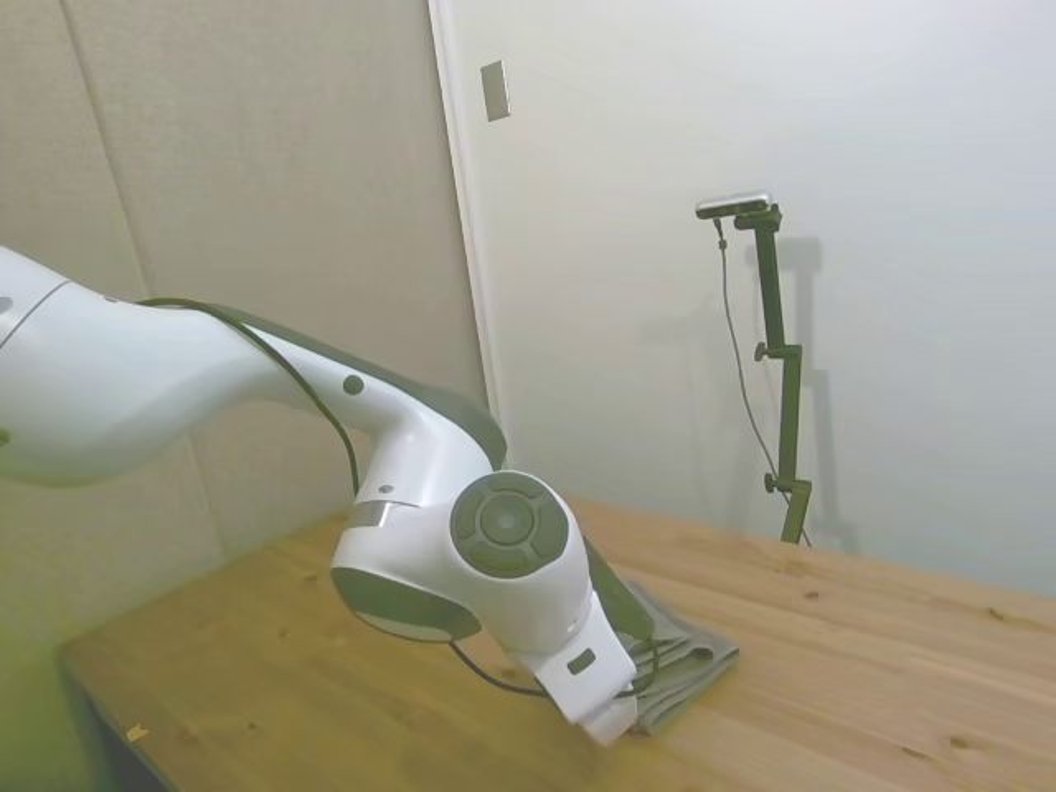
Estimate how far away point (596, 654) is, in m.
0.476
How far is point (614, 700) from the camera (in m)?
0.486
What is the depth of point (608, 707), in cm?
48.5
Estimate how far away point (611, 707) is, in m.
0.485
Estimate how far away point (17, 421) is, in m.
0.313
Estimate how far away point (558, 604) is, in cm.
40.8
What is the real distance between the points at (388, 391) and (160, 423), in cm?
15.2
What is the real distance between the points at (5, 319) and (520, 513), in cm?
28.2
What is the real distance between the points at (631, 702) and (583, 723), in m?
0.041
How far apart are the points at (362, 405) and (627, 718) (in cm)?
31.8
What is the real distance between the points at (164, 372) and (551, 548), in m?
0.240
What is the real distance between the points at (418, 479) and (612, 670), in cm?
20.1
